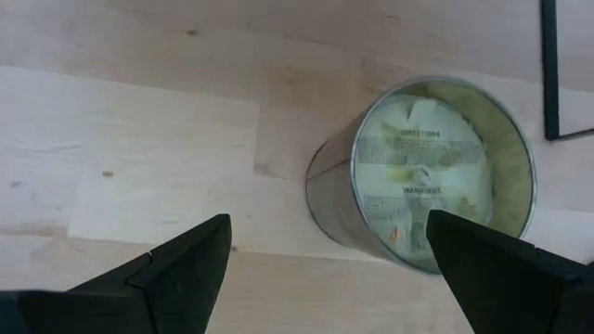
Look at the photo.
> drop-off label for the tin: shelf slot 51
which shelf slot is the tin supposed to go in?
slot 51
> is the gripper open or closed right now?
it's open
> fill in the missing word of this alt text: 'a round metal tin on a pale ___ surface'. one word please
wooden
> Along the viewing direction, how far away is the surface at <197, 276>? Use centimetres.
Approx. 8.0 cm.
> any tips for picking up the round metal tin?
grip it gently by its sides so the thin metal doesn't dent.
